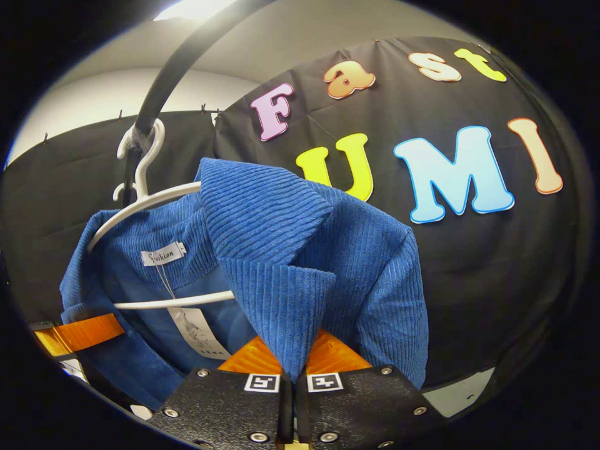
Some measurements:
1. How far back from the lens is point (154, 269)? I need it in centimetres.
14.2 centimetres.
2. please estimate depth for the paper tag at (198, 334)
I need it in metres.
0.146 metres.
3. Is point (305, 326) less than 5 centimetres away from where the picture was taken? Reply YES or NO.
NO.
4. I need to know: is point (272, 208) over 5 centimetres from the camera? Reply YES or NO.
YES.
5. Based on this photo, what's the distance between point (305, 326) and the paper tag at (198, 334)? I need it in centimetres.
13.0 centimetres.
